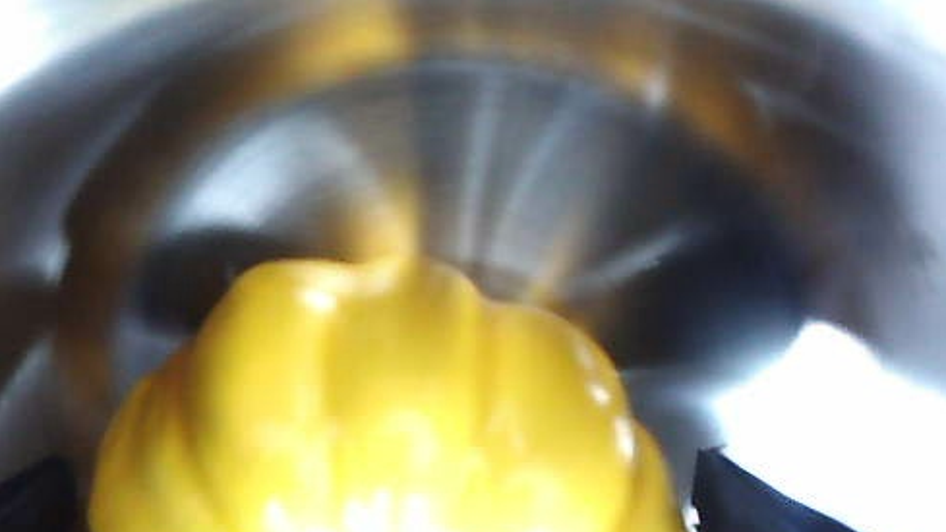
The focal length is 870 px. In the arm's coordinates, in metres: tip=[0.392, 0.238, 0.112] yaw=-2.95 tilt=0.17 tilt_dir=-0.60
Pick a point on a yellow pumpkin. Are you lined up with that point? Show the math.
Yellow pumpkin: pixel (387, 453)
Going straight down, the gripper lands at: (390, 483)
Error right in the picture ≈ 0.003 m
Error up in the picture ≈ 0.021 m
Picture right, in the arm's axes = (cos(yaw), sin(yaw)) = (cos(-2.95), sin(-2.95)) = (-0.982, -0.190)
Picture up, in the arm's axes = (-sin(yaw), cos(yaw)) = (0.190, -0.982)
Move = error right × picture right + error up × picture up = 0.003 × (-0.982, -0.190) + 0.021 × (0.190, -0.982) = (0.001, -0.021) m
Goal = tip + move = (0.392, 0.238) + (0.001, -0.021) = (0.393, 0.217) m
Length of the move = √(0.001² + (-0.021)²) = 0.021 m
Lined up (within 0.02 m)? 0.021 ≥ 0.02, so no
